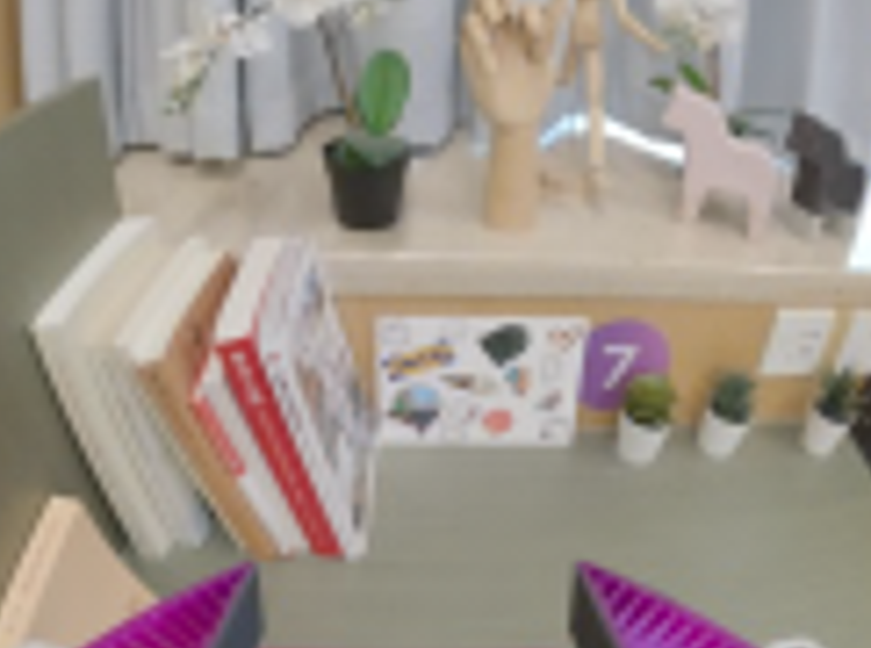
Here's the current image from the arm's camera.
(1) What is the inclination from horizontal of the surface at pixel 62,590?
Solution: 80 deg.
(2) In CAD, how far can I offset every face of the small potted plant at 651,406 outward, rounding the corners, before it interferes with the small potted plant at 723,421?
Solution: 5 cm.
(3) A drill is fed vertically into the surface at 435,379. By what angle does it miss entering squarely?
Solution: 81 deg.
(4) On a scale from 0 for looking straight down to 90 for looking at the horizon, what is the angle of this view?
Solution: 57 deg.
